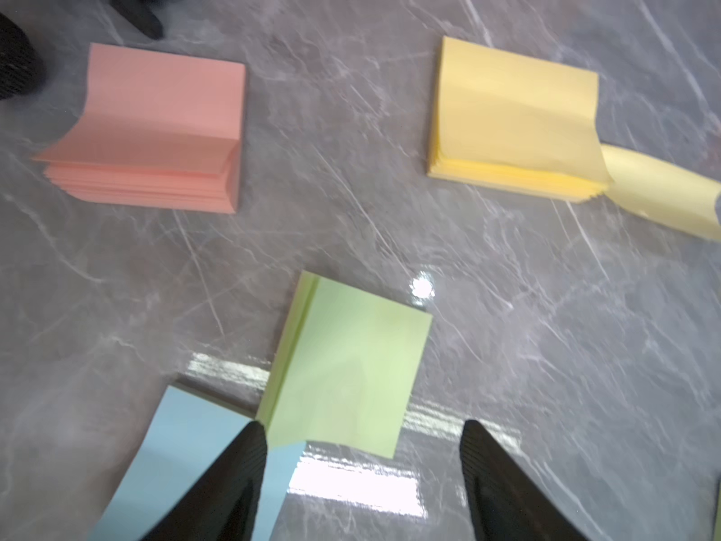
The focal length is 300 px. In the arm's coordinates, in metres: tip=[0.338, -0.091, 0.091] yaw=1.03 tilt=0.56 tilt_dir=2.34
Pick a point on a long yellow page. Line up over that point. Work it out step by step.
Long yellow page: at (663, 191)
Going straight down, the gripper lands at: (346, 379)
Gap right in the image ≈ 0.205 m
Gap up in the image ≈ 0.101 m
Image right, in the arm's axes = (cos(yaw), sin(yaw)) = (cos(1.03), sin(1.03)) = (0.515, 0.857)
Image up, in the arm's axes = (-sin(yaw), cos(yaw)) = (-0.857, 0.515)
Move = gap right × image right + gap up × image up = 0.205 × (0.515, 0.857) + 0.101 × (-0.857, 0.515) = (0.019, 0.228) m
Target = tip + move = (0.338, -0.091) + (0.019, 0.228) = (0.357, 0.137) m
Distance to move = √(0.019² + 0.228²) = 0.229 m
Lined up before the move (within 0.02 m)? 0.229 ≥ 0.02, so no
